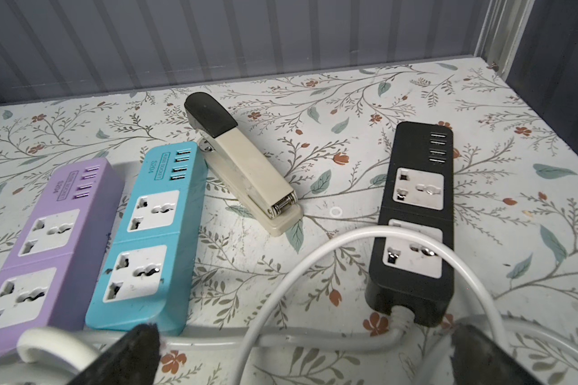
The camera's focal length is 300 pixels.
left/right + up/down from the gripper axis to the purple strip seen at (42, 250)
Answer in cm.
It's 19.1 cm left and 5.8 cm down.
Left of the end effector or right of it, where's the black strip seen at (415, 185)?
Right, that's it.
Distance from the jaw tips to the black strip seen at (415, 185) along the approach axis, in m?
I'd say 0.136 m.
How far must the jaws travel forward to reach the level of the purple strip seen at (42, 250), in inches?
The purple strip seen at (42, 250): 4.2 in.
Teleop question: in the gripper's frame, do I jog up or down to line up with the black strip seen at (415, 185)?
You'd move down.
